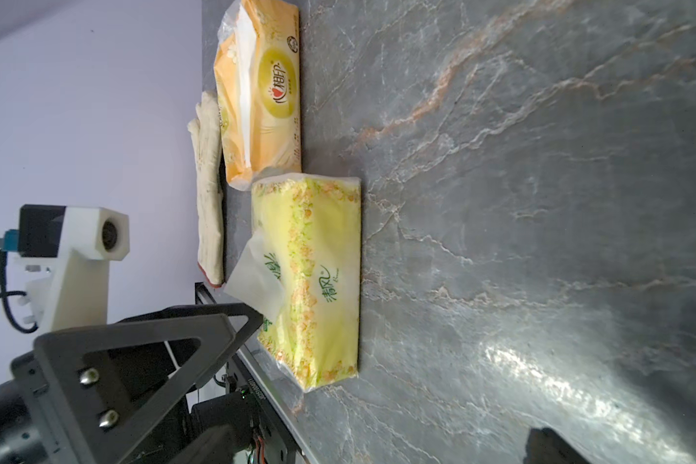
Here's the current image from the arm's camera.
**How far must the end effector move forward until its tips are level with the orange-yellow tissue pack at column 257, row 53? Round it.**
21 centimetres

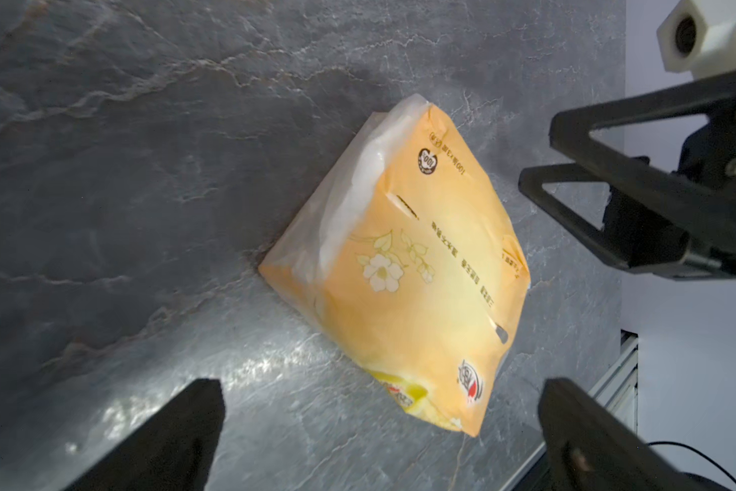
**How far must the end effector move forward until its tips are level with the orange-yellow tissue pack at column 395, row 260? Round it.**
4 centimetres

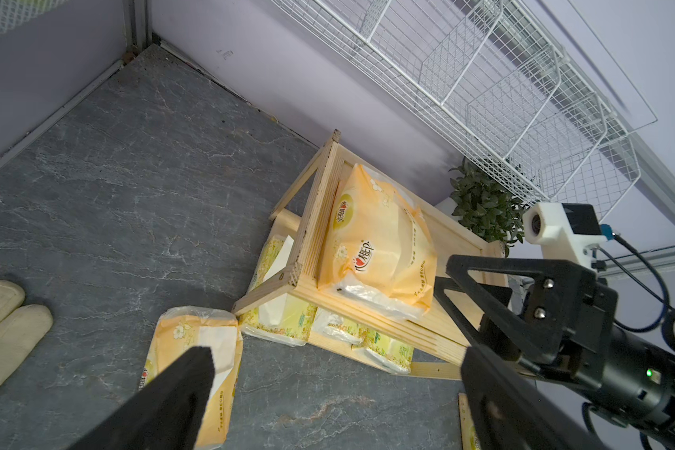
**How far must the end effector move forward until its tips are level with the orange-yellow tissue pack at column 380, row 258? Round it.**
12 centimetres

